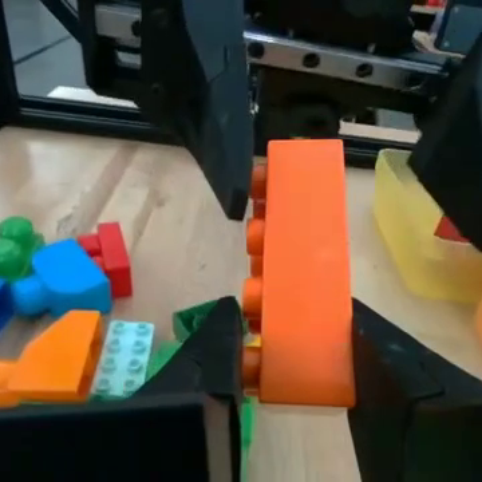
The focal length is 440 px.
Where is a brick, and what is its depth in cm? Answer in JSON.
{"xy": [303, 289], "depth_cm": 9.8}
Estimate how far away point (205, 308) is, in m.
0.313
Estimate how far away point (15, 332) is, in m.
0.300
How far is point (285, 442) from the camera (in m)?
0.261
